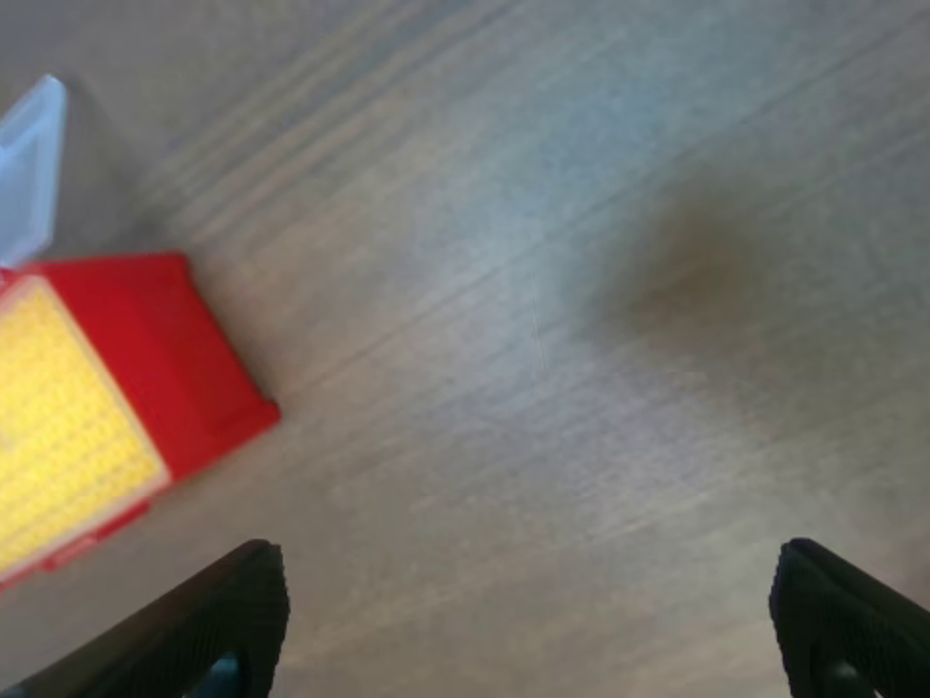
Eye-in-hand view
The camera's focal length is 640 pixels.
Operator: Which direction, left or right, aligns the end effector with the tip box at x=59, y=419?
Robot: Left
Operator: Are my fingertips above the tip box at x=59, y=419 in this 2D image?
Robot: No
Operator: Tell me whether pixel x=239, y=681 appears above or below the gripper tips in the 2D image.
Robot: Below
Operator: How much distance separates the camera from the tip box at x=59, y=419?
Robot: 216 mm
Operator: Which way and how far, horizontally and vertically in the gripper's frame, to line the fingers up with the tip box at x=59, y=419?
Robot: Left: 163 mm, down: 46 mm
